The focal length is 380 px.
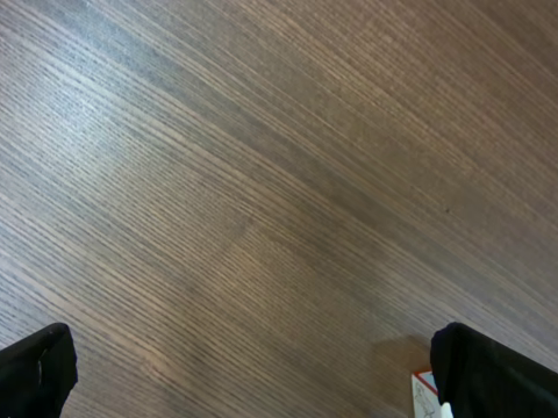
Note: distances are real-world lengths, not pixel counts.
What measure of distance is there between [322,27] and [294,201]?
9.6cm

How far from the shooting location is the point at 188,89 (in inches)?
7.63

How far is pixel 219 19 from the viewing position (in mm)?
194

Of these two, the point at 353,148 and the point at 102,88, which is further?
the point at 353,148

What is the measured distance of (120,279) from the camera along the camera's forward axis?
0.19 meters

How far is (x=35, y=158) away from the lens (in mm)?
182

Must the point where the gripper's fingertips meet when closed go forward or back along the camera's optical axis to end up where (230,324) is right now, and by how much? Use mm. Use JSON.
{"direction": "forward", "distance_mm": 111}

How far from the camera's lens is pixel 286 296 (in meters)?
0.21

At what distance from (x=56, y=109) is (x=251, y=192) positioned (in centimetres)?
10.6

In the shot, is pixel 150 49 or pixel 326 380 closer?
pixel 150 49

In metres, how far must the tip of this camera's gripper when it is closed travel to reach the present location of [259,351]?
0.12

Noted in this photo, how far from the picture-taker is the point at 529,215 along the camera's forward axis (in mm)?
238

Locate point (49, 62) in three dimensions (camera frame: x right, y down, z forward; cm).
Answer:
(-11.4, -7.3, 18.0)

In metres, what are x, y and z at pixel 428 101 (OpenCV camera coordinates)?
(0.085, -0.062, 0.220)

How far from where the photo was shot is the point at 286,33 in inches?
7.94

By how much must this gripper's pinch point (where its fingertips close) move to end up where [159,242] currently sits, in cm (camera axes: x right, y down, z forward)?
(-5.7, -1.6, 10.1)

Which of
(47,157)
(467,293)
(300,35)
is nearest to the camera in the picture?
(47,157)

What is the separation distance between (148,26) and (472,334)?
193 mm

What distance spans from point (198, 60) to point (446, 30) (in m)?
0.14

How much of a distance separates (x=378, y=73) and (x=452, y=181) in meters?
0.08

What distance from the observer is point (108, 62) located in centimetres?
18.5

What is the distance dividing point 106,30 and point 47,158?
0.232 ft

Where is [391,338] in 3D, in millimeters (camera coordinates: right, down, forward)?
(66, 77, 225)

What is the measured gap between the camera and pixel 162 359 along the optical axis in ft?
0.66

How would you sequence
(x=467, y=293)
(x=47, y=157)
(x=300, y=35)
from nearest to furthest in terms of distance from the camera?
(x=47, y=157) → (x=300, y=35) → (x=467, y=293)

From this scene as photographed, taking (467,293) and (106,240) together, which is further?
(467,293)

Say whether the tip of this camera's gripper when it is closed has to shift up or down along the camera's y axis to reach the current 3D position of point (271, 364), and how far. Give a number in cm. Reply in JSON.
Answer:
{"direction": "down", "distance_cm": 5.4}
